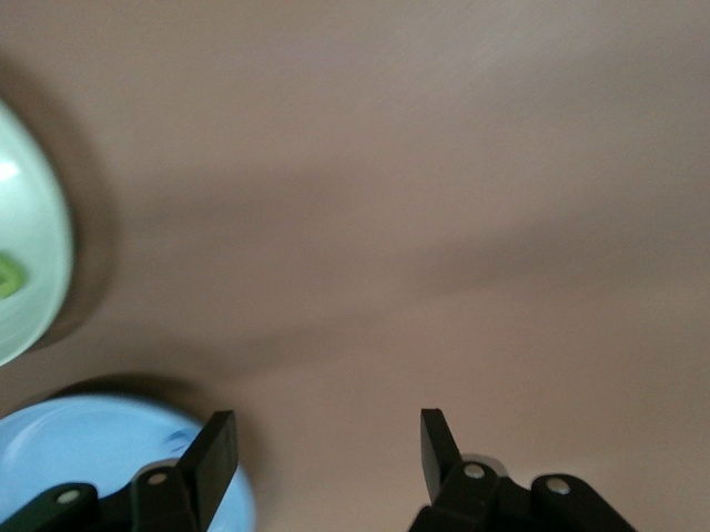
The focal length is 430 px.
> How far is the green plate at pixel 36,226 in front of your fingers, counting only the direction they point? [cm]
9.8 centimetres
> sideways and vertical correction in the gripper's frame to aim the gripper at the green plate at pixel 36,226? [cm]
left 17.8 centimetres and up 7.3 centimetres
